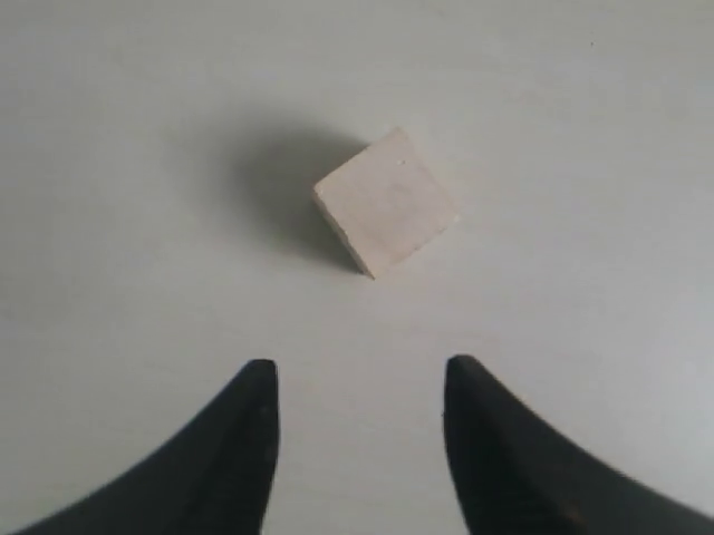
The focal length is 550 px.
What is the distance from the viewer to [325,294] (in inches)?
9.26

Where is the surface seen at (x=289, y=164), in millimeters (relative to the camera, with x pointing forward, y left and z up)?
(236, 28, 36)

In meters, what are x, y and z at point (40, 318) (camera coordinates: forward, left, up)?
(0.227, 0.128, -0.029)

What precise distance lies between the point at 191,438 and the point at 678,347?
234 millimetres

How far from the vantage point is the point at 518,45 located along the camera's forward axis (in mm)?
245

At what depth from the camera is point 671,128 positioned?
0.814 feet

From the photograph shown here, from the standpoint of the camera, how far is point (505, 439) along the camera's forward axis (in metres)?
0.083

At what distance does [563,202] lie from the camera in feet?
0.799

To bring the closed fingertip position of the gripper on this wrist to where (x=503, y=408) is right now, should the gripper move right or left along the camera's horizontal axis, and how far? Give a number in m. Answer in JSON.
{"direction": "right", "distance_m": 0.023}

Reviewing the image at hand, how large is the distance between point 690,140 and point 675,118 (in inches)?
0.47

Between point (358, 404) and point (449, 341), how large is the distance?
0.154 feet

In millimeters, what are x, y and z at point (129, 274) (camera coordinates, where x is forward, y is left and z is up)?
(230, 94, -12)

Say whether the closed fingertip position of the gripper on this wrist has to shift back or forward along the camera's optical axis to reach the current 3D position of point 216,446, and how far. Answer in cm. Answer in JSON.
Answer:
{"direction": "back", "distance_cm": 3.9}

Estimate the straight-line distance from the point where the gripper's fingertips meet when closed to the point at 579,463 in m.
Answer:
0.053

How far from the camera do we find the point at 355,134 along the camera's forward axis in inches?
9.39

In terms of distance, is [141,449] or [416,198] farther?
[141,449]

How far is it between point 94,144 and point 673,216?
0.828 feet

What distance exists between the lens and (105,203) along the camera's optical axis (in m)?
0.231

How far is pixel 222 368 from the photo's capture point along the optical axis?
0.231 metres

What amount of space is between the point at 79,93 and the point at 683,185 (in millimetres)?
264

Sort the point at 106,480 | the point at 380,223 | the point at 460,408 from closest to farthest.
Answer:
the point at 460,408 < the point at 380,223 < the point at 106,480

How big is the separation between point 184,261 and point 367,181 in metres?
0.088

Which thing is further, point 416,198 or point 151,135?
point 151,135

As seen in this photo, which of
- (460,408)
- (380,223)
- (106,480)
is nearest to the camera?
(460,408)

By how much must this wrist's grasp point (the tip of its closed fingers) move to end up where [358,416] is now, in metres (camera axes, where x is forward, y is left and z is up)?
(0.114, 0.000, -0.038)

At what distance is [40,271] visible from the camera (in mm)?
228
